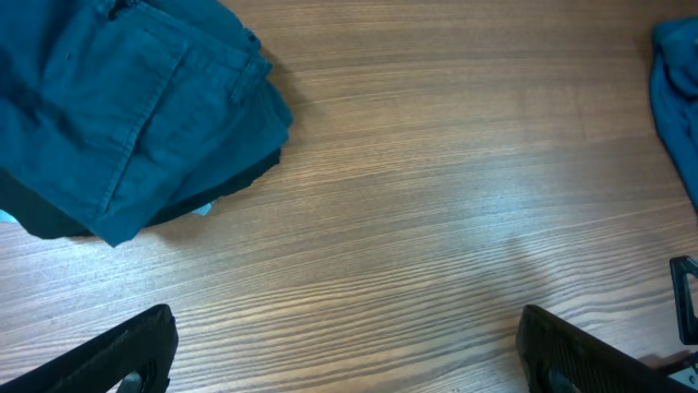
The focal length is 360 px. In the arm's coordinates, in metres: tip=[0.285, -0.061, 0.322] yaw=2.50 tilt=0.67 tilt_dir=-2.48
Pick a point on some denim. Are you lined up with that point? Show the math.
Denim: pixel (144, 109)
Spot straight below the gripper: (290, 275)
Error right in the image: about -0.130 m
Error up in the image: about 0.137 m
Image right, in the arm's axes = (cos(yaw), sin(yaw)) = (cos(2.50), sin(2.50)) = (-0.801, 0.598)
Image up, in the arm's axes = (-sin(yaw), cos(yaw)) = (-0.598, -0.801)
Move = error right * image right + error up * image up = -0.130 * (-0.801, 0.598) + 0.137 * (-0.598, -0.801) = (0.022, -0.187) m
Target = tip + move = (0.285, -0.061) + (0.022, -0.187) = (0.307, -0.248) m
Length of the move = sqrt(0.022^2 + (-0.187)^2) = 0.188 m
Lined up (within 0.02 m)? 0.188 >= 0.02, so no
